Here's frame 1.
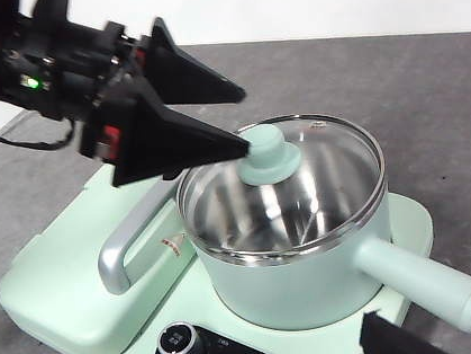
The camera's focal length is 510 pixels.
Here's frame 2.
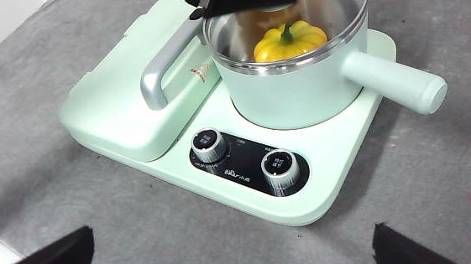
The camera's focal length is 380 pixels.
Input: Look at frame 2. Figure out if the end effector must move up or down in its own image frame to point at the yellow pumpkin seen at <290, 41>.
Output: Nudge it up.
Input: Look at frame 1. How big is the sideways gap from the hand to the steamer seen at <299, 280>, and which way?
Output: Around 8.6 cm to the right.
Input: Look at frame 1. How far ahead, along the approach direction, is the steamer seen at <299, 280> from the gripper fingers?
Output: Around 20.2 cm to go.
